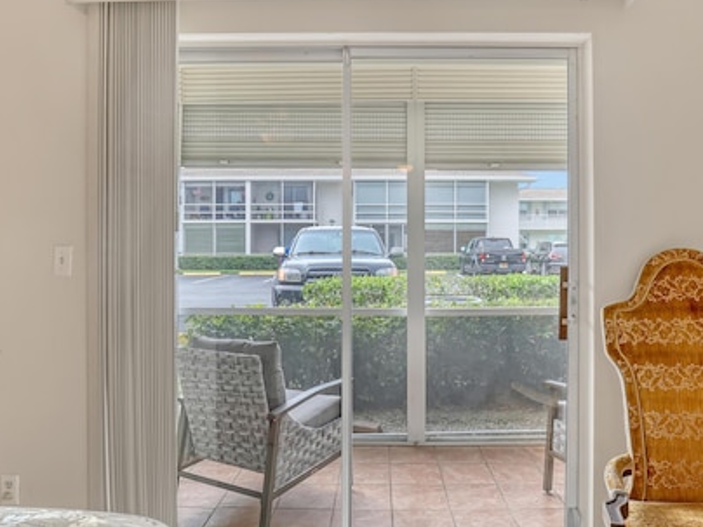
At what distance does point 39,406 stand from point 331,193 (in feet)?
4.91

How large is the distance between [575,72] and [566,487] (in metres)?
1.80

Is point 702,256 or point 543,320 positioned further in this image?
point 543,320

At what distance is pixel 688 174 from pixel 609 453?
117 centimetres

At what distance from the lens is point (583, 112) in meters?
2.18

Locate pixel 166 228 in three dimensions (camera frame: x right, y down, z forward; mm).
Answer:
(-752, -145, 2166)

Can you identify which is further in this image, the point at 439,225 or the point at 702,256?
the point at 439,225

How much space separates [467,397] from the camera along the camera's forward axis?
93.3 inches

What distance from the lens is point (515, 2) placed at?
6.85 feet

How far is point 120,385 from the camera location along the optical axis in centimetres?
218

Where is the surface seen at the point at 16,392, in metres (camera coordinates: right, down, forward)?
(-1.38, 0.53, 2.23)

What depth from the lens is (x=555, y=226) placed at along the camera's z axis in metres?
2.28

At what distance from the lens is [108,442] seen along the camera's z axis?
219 cm

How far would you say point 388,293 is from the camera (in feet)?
7.68

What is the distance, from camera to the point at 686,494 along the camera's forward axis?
1.76 meters

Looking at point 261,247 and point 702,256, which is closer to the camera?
point 702,256

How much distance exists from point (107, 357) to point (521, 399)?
5.83 feet

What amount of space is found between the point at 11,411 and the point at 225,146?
1.41 metres

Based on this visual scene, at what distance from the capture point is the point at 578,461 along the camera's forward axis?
2.27 m

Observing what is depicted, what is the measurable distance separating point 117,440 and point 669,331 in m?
2.17

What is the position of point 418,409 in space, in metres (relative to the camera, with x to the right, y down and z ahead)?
(0.31, 0.66, 2.38)
